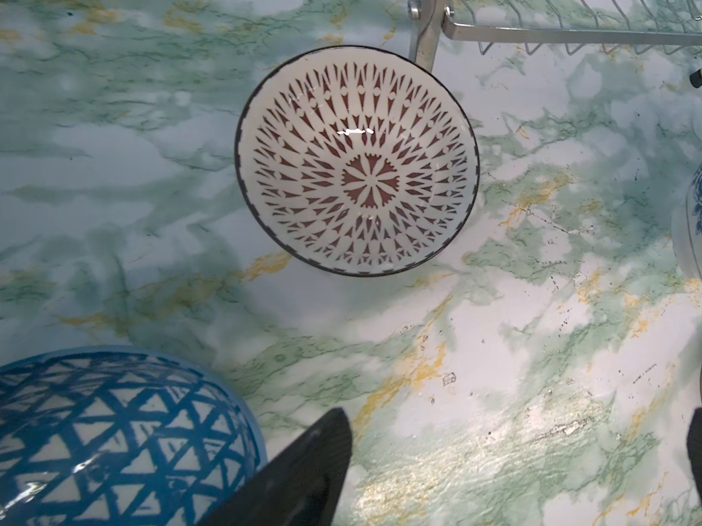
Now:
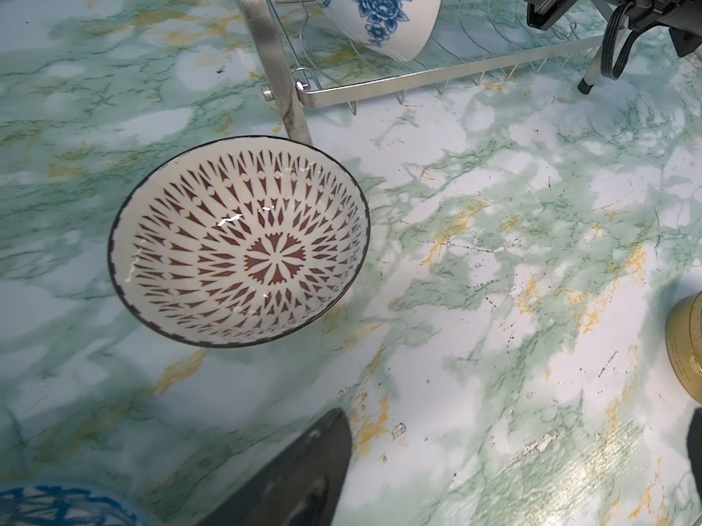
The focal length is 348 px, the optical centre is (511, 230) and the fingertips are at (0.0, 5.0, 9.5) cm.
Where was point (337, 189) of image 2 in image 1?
[448, 131]
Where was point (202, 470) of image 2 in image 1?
[277, 364]
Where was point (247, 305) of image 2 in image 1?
[340, 222]
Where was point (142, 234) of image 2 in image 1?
[264, 128]
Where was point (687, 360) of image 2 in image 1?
out of view
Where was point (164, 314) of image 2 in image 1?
[276, 219]
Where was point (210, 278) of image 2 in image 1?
[310, 185]
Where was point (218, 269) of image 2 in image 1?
[318, 178]
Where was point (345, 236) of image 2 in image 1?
[442, 180]
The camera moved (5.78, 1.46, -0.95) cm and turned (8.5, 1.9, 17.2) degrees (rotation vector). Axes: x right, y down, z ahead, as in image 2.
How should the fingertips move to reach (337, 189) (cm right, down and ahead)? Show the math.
Same point in image 1: (448, 131)
Lens distortion: small
Corrected for the turn = (448, 131) rotated by (-8.5, -1.9, -17.2) degrees = (420, 208)
Shift in x = 420 - 337 = 83 px
Pixels from centre = 420 - 511 = -91 px
Depth = (focal length * move right - pixels from centre * move ahead) / shift = (348 * 5.78 - (-91) * (-0.95)) / 83 = (2011.44 - 86.45) / 83 = 1924.99 / 83 = 23.2 cm
Right of the camera ~ -11.8 cm
Down from the camera ~ -2.6 cm
Offset = (right, down, depth) - fingertips = (-11.8, -2.6, 23.2) - (0.0, 5.0, 9.5) = (-11.8, -7.6, 13.7) cm
Between the fingers? no
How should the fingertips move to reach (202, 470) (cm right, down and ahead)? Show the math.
Same point in image 1: (277, 364)
Lens distortion: small
Corrected for the turn = (277, 364) rotated by (-8.5, -1.9, -17.2) degrees = (302, 505)
Shift in x = 302 - 202 = 100 px
Pixels from centre = 302 - 511 = -209 px
Depth = (focal length * move right - pixels from centre * move ahead) / shift = (348 * 5.78 - (-209) * (-0.95)) / 100 = (2011.44 - 198.55) / 100 = 1812.89 / 100 = 18.1 cm
Right of the camera ~ -16.2 cm
Down from the camera ~ 11.8 cm
Offset = (right, down, depth) - fingertips = (-16.2, 11.8, 18.1) - (0.0, 5.0, 9.5) = (-16.2, 6.8, 8.6) cm
Between the fingers? no
